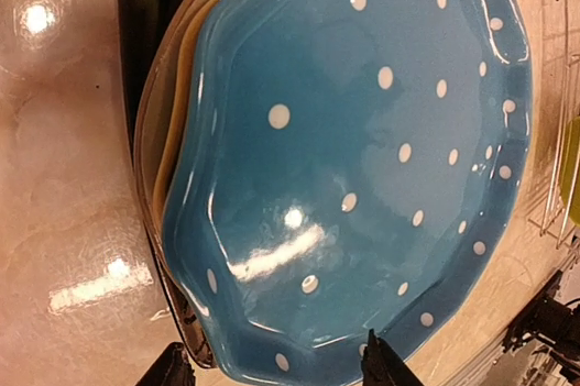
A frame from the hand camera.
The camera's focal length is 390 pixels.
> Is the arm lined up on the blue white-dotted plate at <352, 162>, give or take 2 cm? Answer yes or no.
No
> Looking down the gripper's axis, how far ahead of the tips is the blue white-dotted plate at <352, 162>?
Measured along the approach axis, the fingertips are short of the blue white-dotted plate at <352, 162> by 0.056 m.
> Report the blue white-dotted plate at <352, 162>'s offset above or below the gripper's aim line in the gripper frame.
For the arm to point straight at the blue white-dotted plate at <352, 162>, its up/down shift in the gripper frame is 0.030 m up.
